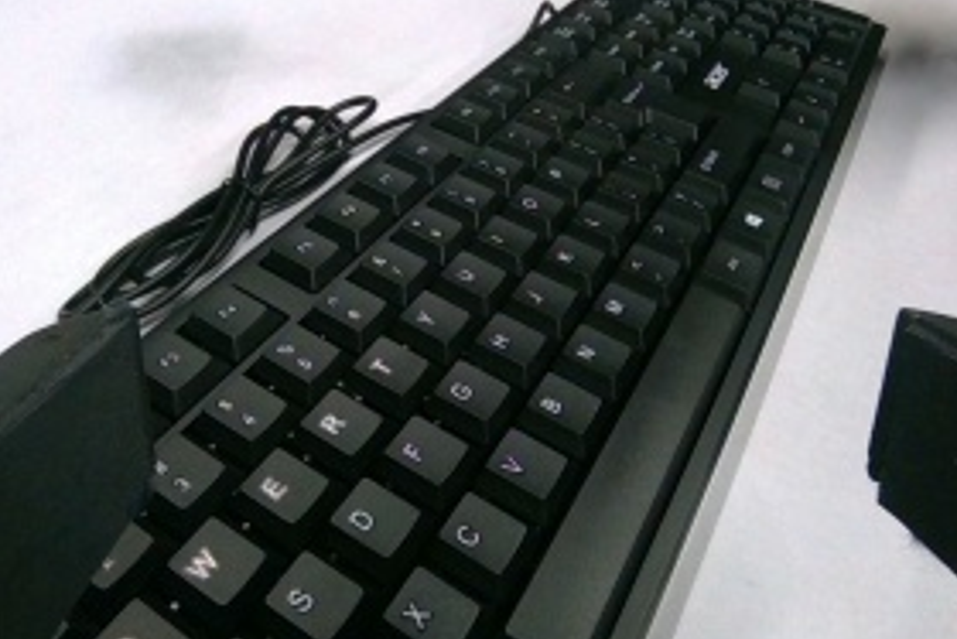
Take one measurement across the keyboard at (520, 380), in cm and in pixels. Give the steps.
Real size: about 13.0 cm
Endpoints: (229, 266), (715, 457)
Apparent size = sqrt((715 - 229)^2 + (457 - 266)^2) = 522 px
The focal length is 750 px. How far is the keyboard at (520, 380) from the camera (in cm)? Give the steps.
Distance = focal length * real size / apparent size = 750 * 13.0 / 522 = 18.7 cm
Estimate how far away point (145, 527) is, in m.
0.14
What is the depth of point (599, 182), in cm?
24.2
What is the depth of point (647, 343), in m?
0.19
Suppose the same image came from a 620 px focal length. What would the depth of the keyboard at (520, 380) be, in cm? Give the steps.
Distance = focal length * real size / apparent size = 620 * 13.0 / 522 = 15.4 cm
